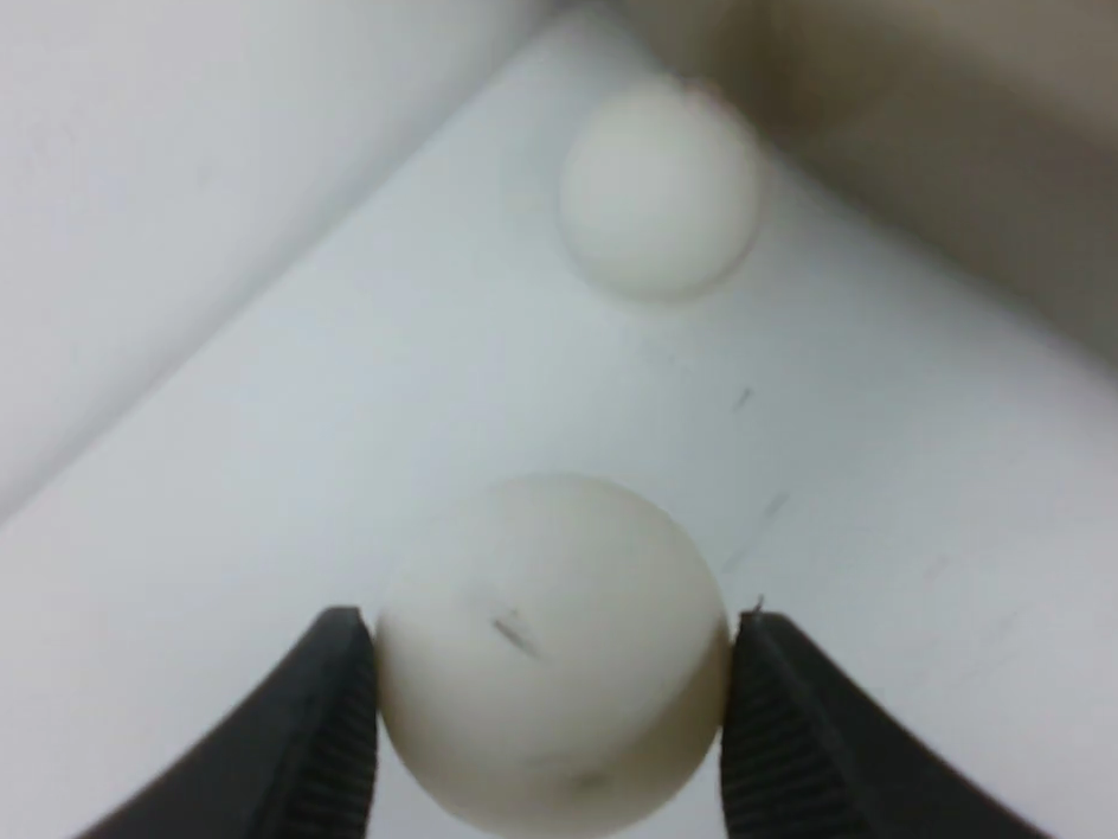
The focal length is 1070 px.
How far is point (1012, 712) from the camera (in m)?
0.189
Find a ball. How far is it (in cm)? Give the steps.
Location: (553, 627)
Edge pixels: (377, 657), (727, 657)
Apparent size = 727 - 377 = 350 px
Real size ≈ 3.6 cm
Distance from the camera = focal length · real size / apparent size = 1070 · 3.6 / 350 = 11.0 cm
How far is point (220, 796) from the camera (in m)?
0.079
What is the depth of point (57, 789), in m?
0.195
